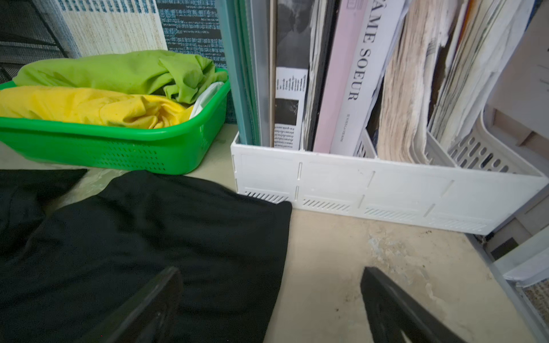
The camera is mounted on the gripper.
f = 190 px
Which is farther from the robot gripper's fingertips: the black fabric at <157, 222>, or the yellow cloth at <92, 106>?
yellow cloth
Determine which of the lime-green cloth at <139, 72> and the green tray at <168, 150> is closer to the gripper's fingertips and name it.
green tray
